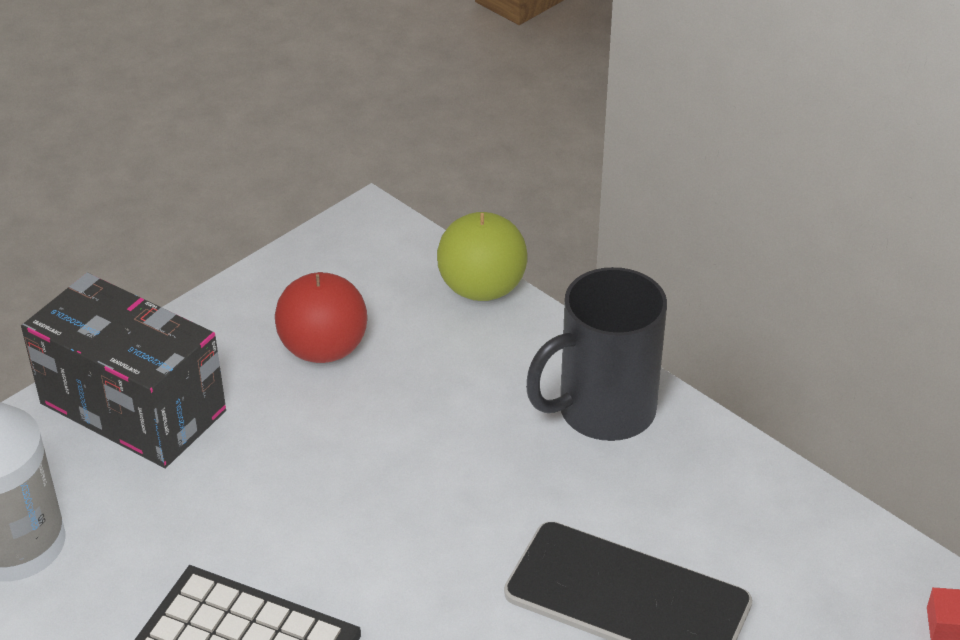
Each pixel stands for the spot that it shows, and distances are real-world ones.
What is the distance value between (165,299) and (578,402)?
162.8cm

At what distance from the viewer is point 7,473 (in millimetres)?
1081

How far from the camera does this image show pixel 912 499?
65.70 inches

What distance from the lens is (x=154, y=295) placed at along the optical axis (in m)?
2.752

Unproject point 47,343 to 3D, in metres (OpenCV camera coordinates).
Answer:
(-0.311, 0.017, 1.208)

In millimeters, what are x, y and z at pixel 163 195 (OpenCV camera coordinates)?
(-555, -218, 2947)

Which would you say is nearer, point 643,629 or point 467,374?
point 643,629

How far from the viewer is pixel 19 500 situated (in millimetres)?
1100

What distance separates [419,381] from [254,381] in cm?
12.6

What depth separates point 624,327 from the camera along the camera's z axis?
1.257 m

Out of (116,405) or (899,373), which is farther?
(899,373)

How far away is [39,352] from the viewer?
122.2cm

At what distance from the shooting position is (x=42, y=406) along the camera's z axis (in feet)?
4.158

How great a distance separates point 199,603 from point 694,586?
33.0 cm

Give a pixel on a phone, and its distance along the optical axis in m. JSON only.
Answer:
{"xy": [621, 590], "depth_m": 1.128}

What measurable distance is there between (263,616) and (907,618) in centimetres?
42.7

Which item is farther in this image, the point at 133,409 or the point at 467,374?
the point at 467,374

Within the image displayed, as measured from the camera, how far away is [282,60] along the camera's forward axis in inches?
128.33
